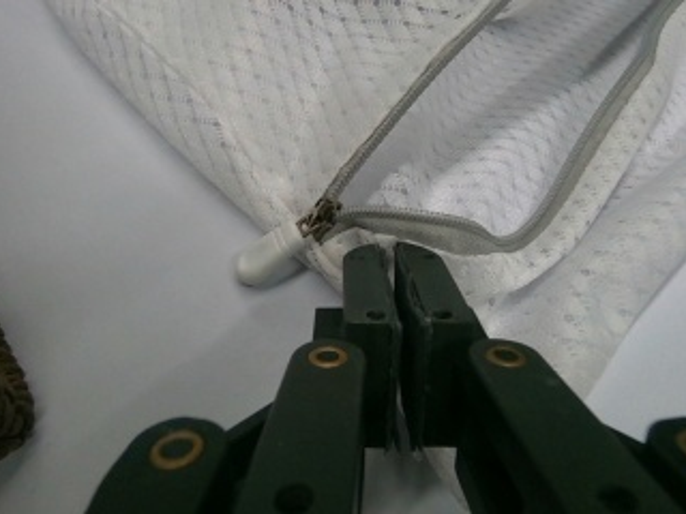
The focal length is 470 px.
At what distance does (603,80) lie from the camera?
16.1 centimetres

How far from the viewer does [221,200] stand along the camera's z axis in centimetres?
11.8

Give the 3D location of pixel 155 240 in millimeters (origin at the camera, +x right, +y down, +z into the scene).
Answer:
(-49, -4, 120)

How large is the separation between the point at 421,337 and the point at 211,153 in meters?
0.073

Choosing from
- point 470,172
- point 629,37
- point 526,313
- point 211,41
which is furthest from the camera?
point 629,37

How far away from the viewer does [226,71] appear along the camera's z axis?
14.0 centimetres

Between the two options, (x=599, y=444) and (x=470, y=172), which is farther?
(x=470, y=172)

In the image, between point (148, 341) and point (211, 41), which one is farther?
point (211, 41)

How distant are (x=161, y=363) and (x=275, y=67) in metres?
0.094

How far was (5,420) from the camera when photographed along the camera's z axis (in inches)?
3.33

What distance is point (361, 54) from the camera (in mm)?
148

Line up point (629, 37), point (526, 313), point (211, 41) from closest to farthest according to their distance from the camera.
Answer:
point (526, 313)
point (211, 41)
point (629, 37)

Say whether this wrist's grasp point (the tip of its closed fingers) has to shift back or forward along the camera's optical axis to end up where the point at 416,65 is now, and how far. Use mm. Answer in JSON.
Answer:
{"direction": "forward", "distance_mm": 32}

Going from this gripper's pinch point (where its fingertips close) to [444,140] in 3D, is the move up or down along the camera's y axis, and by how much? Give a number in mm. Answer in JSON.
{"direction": "up", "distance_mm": 40}

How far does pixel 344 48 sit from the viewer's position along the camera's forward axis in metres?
0.150

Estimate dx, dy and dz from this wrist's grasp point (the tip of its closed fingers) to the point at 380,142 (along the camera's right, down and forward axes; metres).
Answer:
(0.001, -0.036, 0.009)

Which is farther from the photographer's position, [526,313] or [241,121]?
[241,121]

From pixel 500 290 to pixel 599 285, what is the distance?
0.025 metres

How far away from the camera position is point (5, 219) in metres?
0.121

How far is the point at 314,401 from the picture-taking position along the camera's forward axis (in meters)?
0.060

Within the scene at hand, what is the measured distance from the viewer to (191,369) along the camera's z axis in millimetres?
104

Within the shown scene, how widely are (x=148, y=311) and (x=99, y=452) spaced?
3.2cm

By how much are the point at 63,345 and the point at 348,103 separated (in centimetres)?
9.7

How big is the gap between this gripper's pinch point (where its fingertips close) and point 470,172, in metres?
0.041

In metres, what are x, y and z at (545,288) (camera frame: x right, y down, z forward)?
(0.046, 0.007, 0.106)

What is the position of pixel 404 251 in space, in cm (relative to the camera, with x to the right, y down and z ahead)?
(1.2, -0.1, 9.5)
